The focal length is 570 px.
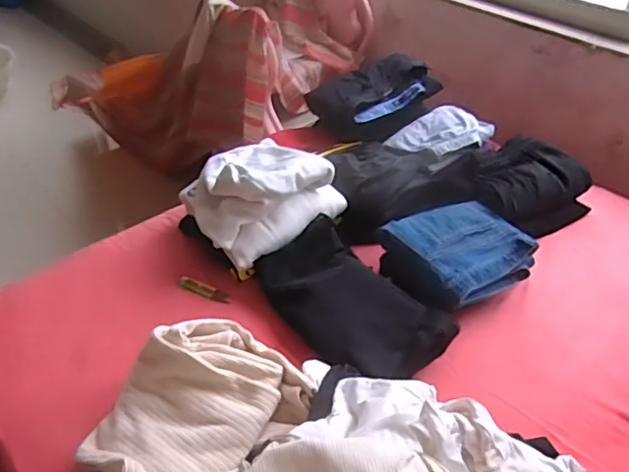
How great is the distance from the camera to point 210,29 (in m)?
1.69

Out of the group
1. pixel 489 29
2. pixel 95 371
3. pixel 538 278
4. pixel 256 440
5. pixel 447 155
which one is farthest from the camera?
pixel 489 29

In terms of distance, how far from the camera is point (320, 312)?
3.336 feet

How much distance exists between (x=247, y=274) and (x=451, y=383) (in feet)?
1.44

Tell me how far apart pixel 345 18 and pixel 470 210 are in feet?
3.16

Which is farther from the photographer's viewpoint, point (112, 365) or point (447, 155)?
point (447, 155)

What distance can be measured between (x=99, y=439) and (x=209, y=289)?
1.255 ft

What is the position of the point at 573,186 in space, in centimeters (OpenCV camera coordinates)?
(56.7, -10.9, 128.7)

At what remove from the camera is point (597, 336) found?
1038 millimetres

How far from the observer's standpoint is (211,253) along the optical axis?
3.946ft

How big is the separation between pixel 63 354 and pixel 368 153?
2.558ft

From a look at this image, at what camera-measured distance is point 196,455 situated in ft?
2.56

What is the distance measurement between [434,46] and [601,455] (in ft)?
4.07

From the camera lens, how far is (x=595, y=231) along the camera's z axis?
1257 mm

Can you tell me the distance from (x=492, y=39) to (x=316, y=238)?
2.907ft

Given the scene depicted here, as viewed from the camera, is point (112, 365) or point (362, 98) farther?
point (362, 98)

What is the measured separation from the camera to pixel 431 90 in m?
1.46

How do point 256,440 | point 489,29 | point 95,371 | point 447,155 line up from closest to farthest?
point 256,440 → point 95,371 → point 447,155 → point 489,29

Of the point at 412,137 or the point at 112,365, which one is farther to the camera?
the point at 412,137

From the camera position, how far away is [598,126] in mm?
1522

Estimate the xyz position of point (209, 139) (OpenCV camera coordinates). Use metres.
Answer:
(-0.363, -0.335, 1.944)

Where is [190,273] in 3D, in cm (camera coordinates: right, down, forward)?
(-26.1, 7.9, 117.1)

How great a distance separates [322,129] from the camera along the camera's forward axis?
1.59m
